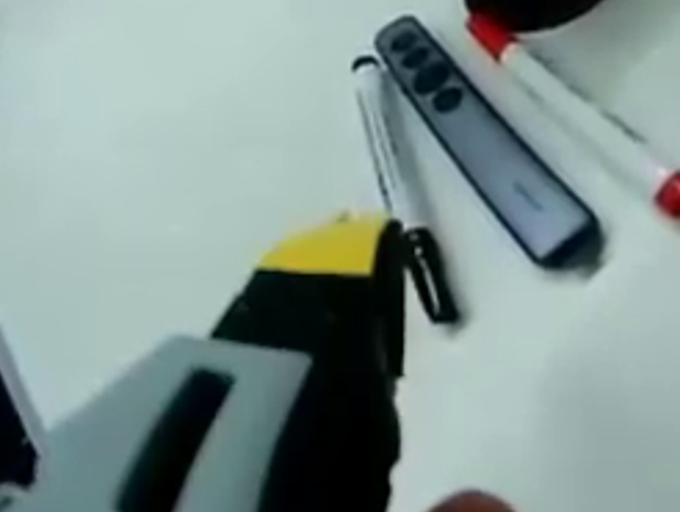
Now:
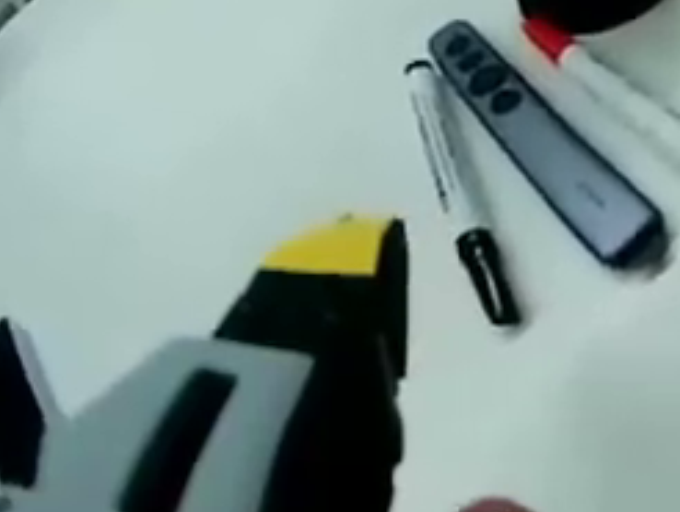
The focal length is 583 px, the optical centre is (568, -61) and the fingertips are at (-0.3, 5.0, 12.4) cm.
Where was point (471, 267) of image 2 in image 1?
[412, 266]
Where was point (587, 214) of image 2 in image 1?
[523, 215]
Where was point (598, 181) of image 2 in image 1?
[534, 182]
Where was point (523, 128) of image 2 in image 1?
[464, 127]
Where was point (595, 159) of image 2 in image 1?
[532, 159]
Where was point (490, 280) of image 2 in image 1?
[429, 279]
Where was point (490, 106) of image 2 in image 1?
[433, 104]
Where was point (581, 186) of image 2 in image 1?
[518, 187]
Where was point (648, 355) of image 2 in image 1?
[590, 355]
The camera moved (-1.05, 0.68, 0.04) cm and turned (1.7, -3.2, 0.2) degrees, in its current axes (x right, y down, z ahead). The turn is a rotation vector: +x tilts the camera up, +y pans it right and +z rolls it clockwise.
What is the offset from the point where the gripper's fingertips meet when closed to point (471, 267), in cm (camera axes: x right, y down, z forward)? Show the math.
Same point in image 1: (412, 266)
Lens distortion: too large to triangulate
Estimated depth ≈ 16.2 cm
Right of the camera ≈ -3.1 cm
Down from the camera ≈ 10.4 cm
Offset = (right, down, depth) - fingertips = (-3.1, 10.4, 16.2) - (-0.3, 5.0, 12.4) = (-2.8, 5.4, 3.8) cm
Would closing now pinch that exact spot? no
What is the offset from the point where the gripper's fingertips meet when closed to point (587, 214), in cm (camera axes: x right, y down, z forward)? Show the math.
Same point in image 1: (523, 215)
Lens distortion: too large to triangulate
Estimated depth ≈ 16.7 cm
Right of the camera ≈ 0.6 cm
Down from the camera ≈ 8.5 cm
Offset = (right, down, depth) - fingertips = (0.6, 8.5, 16.7) - (-0.3, 5.0, 12.4) = (0.9, 3.5, 4.3) cm
Would closing now pinch that exact spot? no
